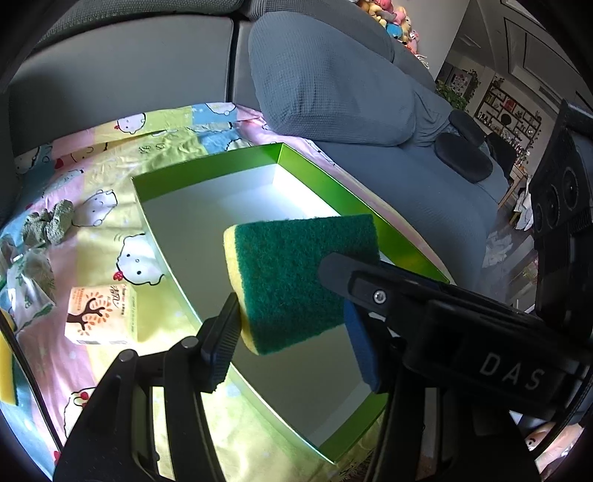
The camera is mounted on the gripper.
[request] camera to point (418, 124) distance pls
[reply] About 34.4 inches from the camera.
[request] Point (381, 286) and point (452, 76): which one is nearer to the camera?
[reply] Point (381, 286) is closer.
[request] Taking depth into account, what's the distance between point (381, 286) and point (418, 124)?
[reply] I get 44.5 inches.
[request] Point (159, 204) and point (456, 79): which is further from the camera?
[reply] Point (456, 79) is the more distant one.
[request] Camera-to-point (146, 303) range?
[reply] 6.8 inches.
[request] Can you tell how far point (195, 114) is from the camera?
[reply] About 17.5 inches from the camera.
[request] Estimate, in the real 3D scene, the distance from point (456, 79) to point (195, 114).
[reply] Somewhere around 188.6 inches.
